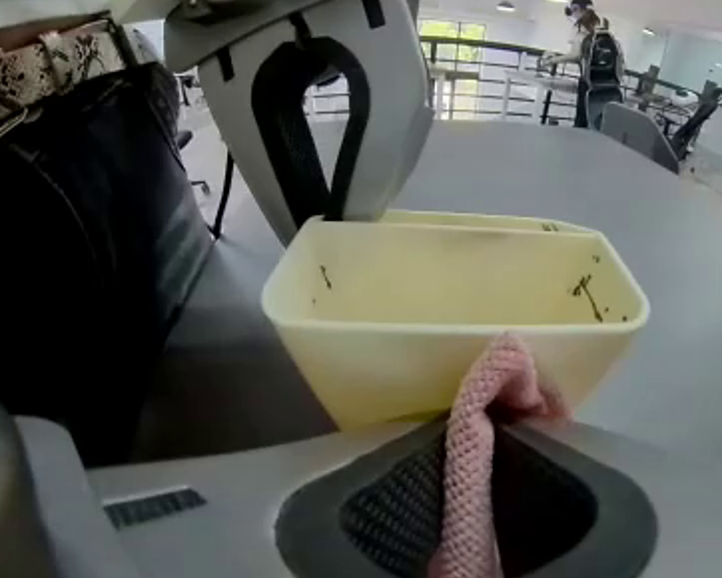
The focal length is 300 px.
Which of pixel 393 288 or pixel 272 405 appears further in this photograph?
pixel 272 405

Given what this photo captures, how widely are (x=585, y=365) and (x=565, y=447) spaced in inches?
1.67

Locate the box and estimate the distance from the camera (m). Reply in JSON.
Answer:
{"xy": [451, 311], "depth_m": 0.135}

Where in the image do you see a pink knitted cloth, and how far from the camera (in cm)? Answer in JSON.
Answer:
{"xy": [473, 521], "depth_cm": 7.4}

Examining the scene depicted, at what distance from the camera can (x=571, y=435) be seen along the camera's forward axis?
6.7cm

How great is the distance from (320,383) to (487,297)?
0.078 meters

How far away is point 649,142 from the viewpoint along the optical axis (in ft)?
2.146

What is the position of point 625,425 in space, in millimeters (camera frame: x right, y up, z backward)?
(147, -89, -124)

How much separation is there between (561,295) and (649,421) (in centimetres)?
11.5

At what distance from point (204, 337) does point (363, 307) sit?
0.152m

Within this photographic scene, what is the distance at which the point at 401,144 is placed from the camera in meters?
0.108

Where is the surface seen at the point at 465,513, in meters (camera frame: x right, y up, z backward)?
(0.025, -0.067, -0.075)

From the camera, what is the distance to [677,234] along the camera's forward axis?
0.776ft

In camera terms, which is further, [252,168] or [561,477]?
[252,168]

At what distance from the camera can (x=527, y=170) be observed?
402mm

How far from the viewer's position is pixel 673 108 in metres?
1.784

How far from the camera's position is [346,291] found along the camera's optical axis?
0.142m

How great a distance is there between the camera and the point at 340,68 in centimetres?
10.7

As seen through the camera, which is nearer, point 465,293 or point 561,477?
point 561,477
